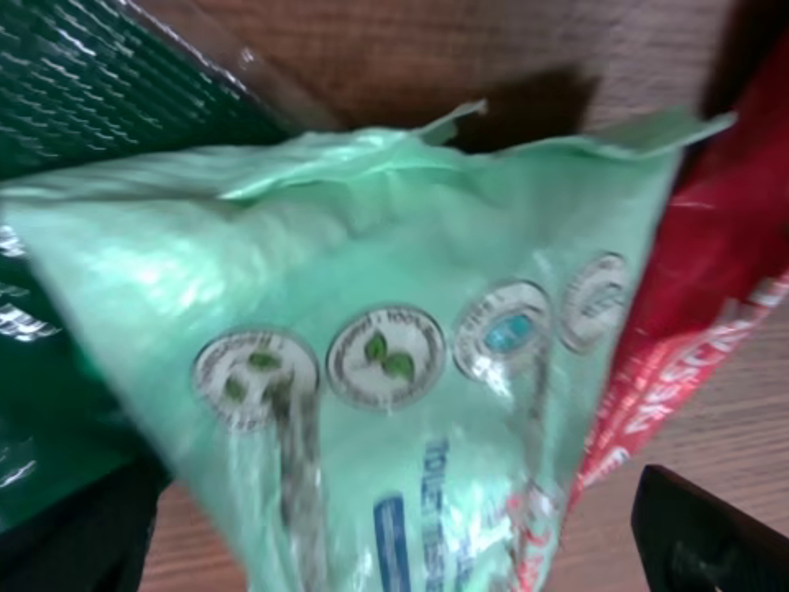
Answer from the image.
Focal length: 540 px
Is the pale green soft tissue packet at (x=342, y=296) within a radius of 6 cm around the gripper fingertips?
Yes.

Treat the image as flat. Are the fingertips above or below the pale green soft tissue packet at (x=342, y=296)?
Below.

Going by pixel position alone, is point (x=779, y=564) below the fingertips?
Yes.

